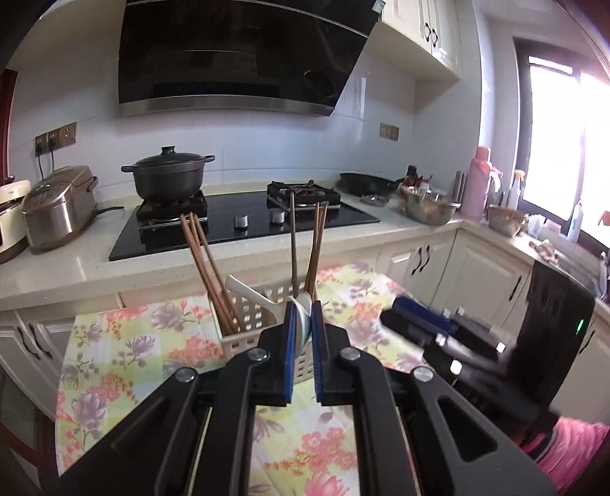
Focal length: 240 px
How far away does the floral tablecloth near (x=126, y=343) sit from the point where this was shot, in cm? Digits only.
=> 32.7
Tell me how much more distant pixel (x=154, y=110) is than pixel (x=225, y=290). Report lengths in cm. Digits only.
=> 33.9
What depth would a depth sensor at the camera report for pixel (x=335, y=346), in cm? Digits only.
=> 8.7
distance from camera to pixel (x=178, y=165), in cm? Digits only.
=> 52.7
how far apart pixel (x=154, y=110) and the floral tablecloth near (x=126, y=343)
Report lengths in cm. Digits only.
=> 77.7
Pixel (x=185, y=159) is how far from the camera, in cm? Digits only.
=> 55.0
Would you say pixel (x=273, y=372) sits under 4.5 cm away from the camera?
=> No
